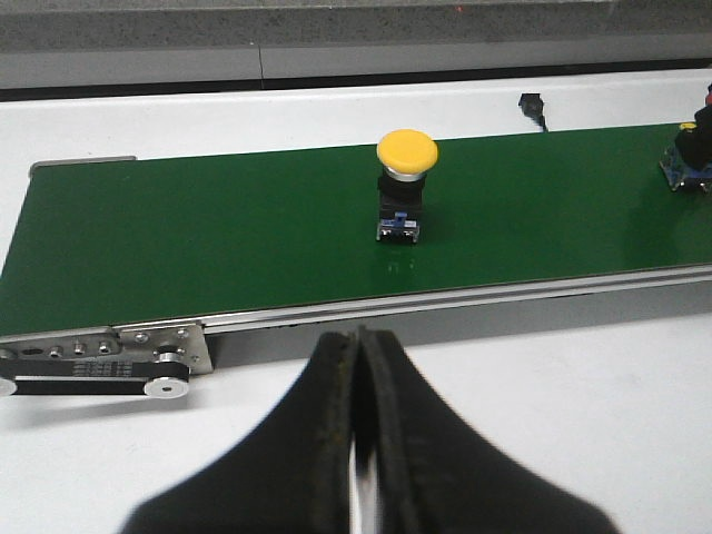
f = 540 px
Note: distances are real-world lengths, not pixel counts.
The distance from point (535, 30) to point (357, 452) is 57.2 cm.
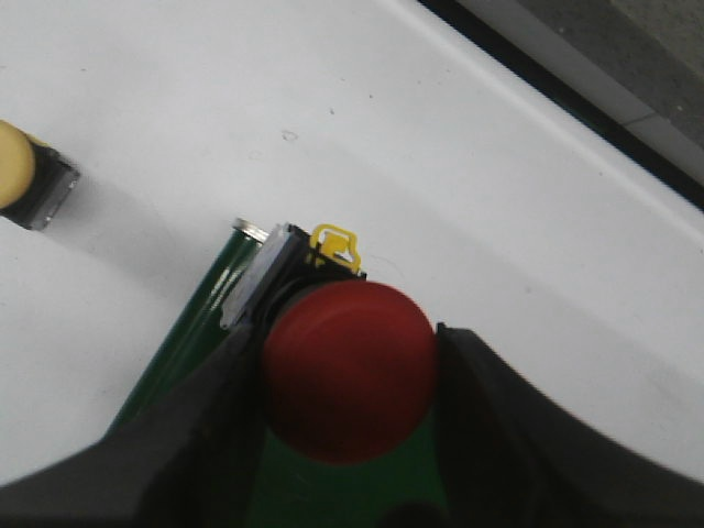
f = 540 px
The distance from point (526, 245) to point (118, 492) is 31.9 cm.
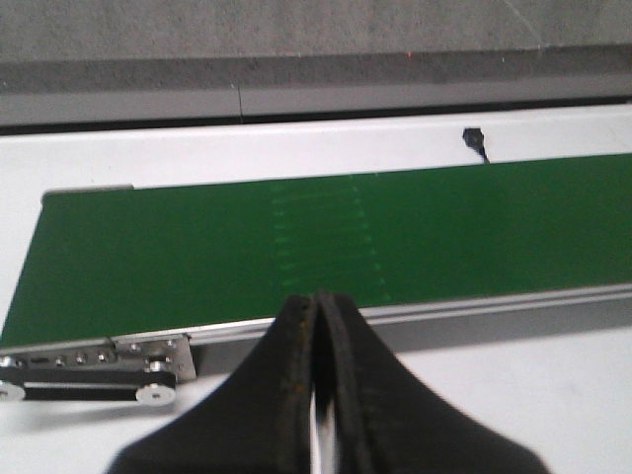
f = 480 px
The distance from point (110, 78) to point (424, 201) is 38.2 cm.
